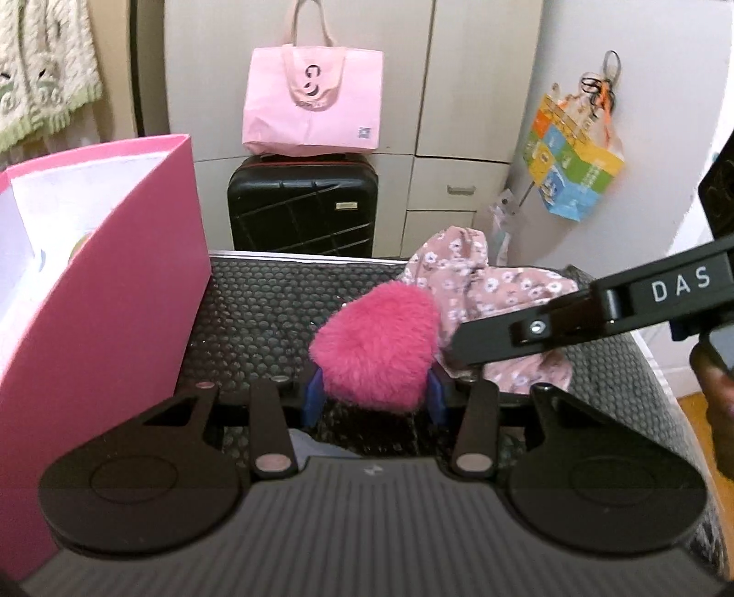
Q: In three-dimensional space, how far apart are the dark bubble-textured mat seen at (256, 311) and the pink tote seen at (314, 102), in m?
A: 0.631 metres
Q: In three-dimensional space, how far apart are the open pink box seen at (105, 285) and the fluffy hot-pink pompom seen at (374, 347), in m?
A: 0.108 metres
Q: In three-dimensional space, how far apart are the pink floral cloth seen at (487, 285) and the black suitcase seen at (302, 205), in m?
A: 0.651 metres
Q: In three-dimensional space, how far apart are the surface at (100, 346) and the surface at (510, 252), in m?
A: 1.136 metres
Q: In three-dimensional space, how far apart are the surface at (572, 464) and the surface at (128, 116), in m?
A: 1.196 metres
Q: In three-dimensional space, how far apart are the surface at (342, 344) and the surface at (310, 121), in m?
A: 0.693 metres
